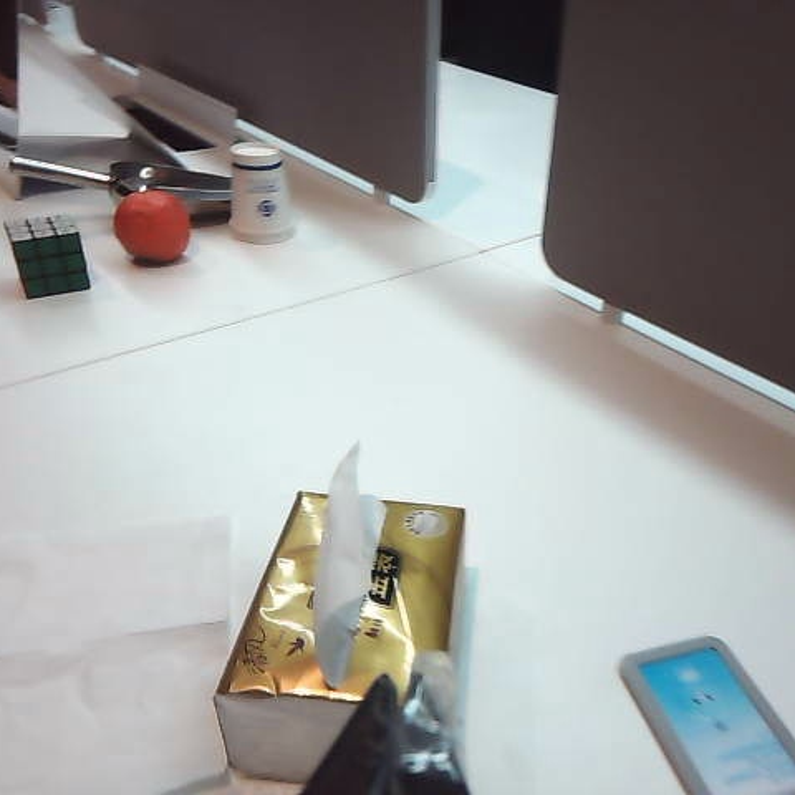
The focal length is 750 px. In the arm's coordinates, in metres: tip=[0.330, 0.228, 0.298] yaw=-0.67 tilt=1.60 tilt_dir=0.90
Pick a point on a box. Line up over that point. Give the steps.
Box: at (284, 719)
Spot straight below the gripper: below the image
Gap right in the image: about -0.056 m
Gap up in the image: about 0.147 m
Image right, in the arm's axes = (cos(yaw), sin(yaw)) = (cos(-0.67), sin(-0.67)) = (0.784, -0.621)
Image up, in the arm's axes = (-sin(yaw), cos(yaw)) = (0.621, 0.784)
Move = gap right * image right + gap up * image up = -0.056 * (0.784, -0.621) + 0.147 * (0.621, 0.784) = (0.047, 0.150) m
Goal = tip + move = (0.330, 0.228) + (0.047, 0.150) = (0.377, 0.378) m
Distance to move = sqrt(0.047^2 + 0.150^2) = 0.157 m
Lined up before moving (within 0.02 m)? 0.157 >= 0.02, so no
